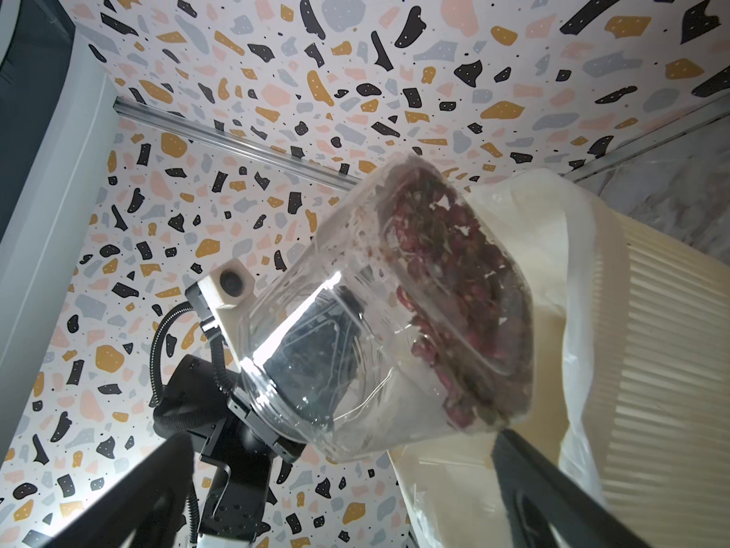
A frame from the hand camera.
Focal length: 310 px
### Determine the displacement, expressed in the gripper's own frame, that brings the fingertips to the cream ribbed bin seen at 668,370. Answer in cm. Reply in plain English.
Move 16.3 centimetres right, 2.2 centimetres down and 5.7 centimetres forward.

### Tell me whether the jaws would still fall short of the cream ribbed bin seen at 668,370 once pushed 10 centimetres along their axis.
no

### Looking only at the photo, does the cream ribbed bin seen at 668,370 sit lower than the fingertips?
No.

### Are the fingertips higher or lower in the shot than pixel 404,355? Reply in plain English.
The fingertips are lower in the shot.

